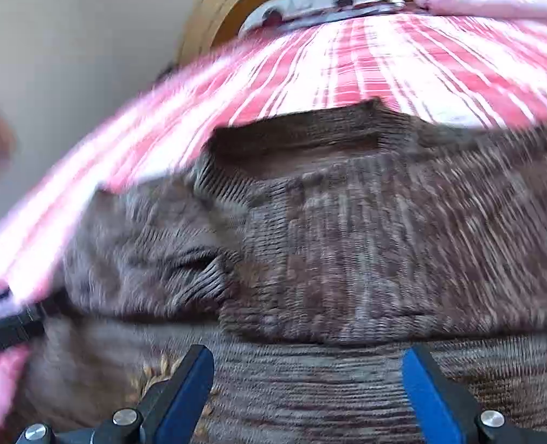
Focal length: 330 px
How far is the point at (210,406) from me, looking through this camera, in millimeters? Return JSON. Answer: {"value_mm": 134}
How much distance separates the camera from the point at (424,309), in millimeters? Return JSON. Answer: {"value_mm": 131}
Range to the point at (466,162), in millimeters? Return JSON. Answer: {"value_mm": 194}
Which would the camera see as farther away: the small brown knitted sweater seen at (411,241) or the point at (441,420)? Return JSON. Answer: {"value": "small brown knitted sweater seen at (411,241)"}
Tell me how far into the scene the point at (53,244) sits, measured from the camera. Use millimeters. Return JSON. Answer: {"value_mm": 351}
